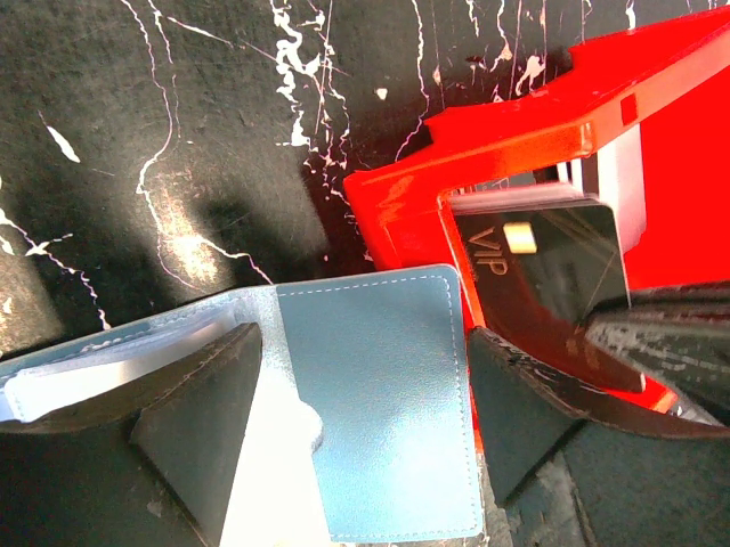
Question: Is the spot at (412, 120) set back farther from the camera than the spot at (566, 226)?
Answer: Yep

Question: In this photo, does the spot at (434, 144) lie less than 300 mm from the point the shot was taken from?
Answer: Yep

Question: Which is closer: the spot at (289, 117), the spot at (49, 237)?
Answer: The spot at (49, 237)

